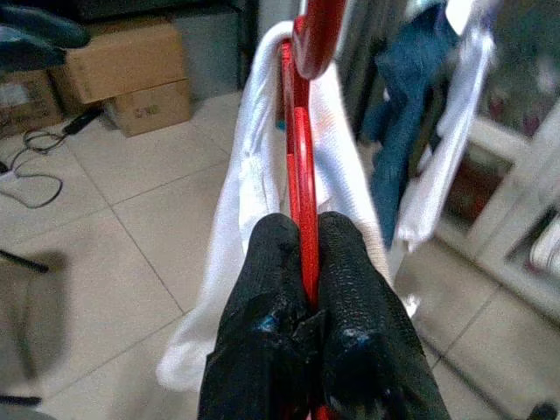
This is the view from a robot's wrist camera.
(1) Is pixel <524, 50> or pixel <447, 164> the nearer one?
Solution: pixel <447, 164>
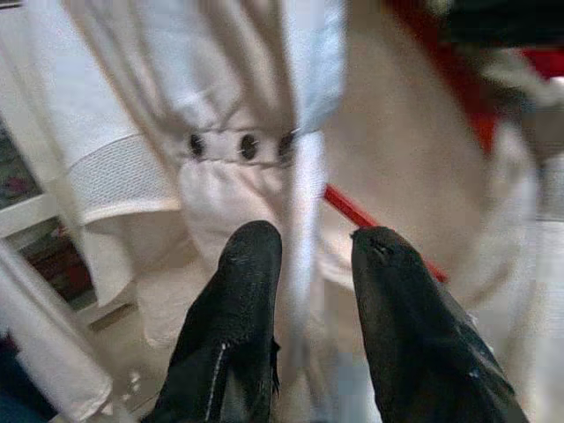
(2) Is pixel <225, 164> or pixel <11, 198> the nearer one?
Solution: pixel <225, 164>
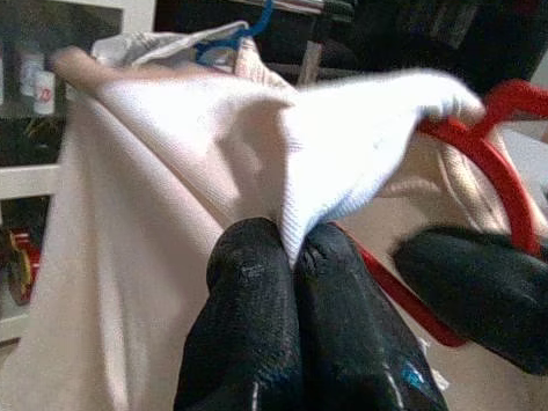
(3) Is pixel <8, 96> or pixel <141, 54> the nearer one?
Solution: pixel <141, 54>
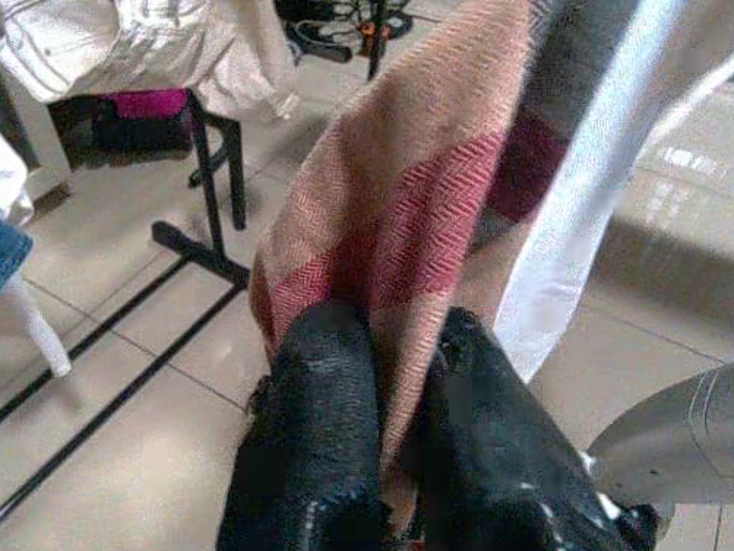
(4) Is pixel <227, 390> or pixel <338, 177> the nearer one?
Solution: pixel <338, 177>
